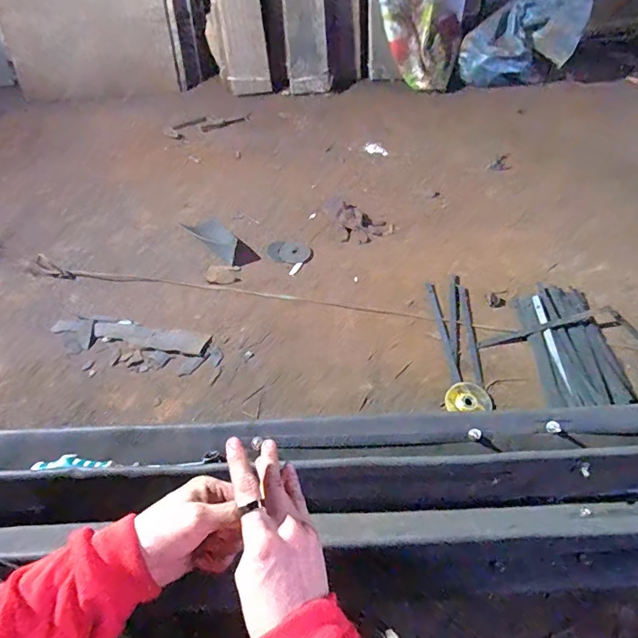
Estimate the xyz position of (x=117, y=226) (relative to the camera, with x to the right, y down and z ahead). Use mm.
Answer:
(-610, -281, 1338)

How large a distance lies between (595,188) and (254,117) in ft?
4.112

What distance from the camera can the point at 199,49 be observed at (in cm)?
184.1

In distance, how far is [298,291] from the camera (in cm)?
115.3

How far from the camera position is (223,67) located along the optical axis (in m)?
1.807

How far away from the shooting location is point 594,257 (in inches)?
49.13

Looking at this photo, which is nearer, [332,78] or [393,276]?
[393,276]

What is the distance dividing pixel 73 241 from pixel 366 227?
2.816 ft

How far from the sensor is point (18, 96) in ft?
5.926

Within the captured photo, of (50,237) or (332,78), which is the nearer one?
(50,237)

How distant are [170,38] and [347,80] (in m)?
0.738

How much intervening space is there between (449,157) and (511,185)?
230 millimetres

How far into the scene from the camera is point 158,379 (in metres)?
0.982

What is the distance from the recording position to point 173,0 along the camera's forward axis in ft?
5.707

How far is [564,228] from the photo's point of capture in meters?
1.321

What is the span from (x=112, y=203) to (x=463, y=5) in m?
1.723

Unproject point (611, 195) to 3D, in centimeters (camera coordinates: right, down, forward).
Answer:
(94.5, -39.8, 142.6)

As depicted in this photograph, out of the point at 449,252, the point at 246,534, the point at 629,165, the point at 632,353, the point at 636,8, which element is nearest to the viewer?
the point at 246,534

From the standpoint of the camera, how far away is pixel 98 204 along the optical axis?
1.369 m

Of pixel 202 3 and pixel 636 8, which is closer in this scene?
pixel 202 3

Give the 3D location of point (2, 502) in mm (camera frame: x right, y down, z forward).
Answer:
(-409, 238, 570)

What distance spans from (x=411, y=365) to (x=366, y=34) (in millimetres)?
1563

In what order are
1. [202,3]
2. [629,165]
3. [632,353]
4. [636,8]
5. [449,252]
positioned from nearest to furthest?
[632,353] < [449,252] < [629,165] < [202,3] < [636,8]
